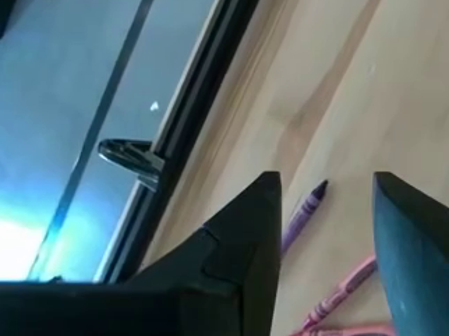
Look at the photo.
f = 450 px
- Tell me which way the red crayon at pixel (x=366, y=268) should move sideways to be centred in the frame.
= left
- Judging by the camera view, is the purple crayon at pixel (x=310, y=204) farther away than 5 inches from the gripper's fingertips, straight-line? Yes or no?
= Yes.
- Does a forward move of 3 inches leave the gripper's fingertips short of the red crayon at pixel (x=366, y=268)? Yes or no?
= Yes.
